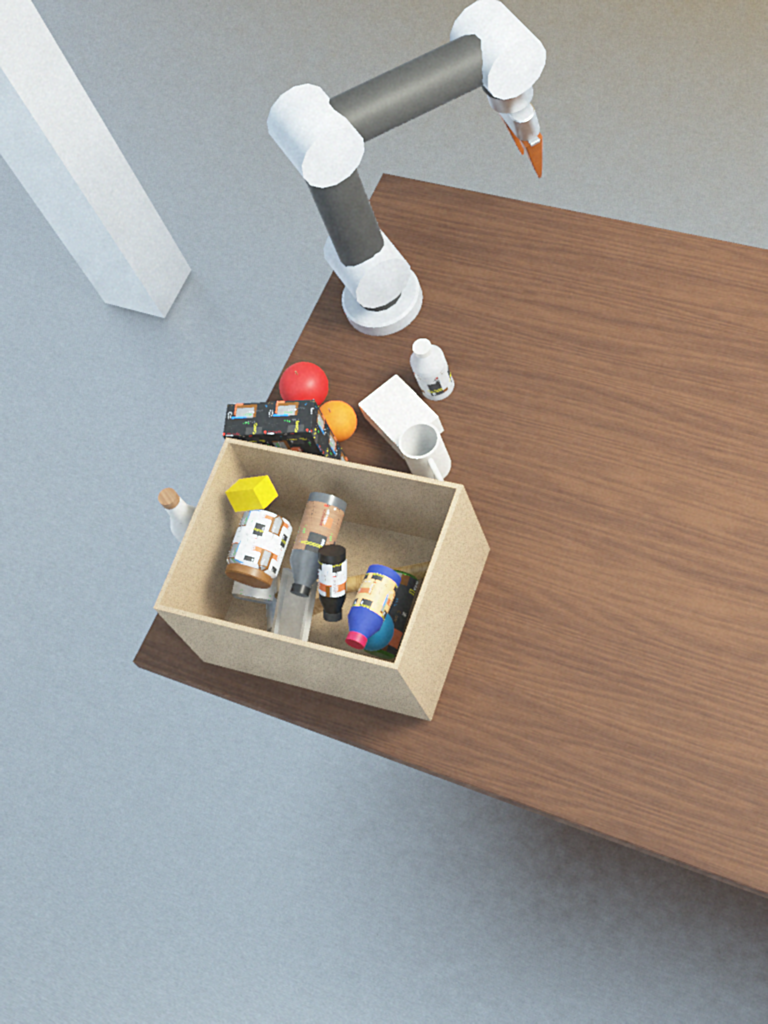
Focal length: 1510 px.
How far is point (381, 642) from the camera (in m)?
2.286
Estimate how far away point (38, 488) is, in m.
3.749
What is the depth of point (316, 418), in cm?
239.1
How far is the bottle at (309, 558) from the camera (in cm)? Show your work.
Real size ≈ 16.2 cm
Edges: (298, 595), (329, 495)
Size in the image = √((329 − 298)² + (595 − 495)²) = 105 px
Depth = focal length × real size / size in the image = 1510 × 16.2 / 105 = 233.0 cm
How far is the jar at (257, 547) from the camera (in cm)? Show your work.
Real size ≈ 11.7 cm
Edges: (246, 584), (269, 513)
Size in the image = √((269 − 246)² + (584 − 513)²) = 75 px
Depth = focal length × real size / size in the image = 1510 × 11.7 / 75 = 235.6 cm
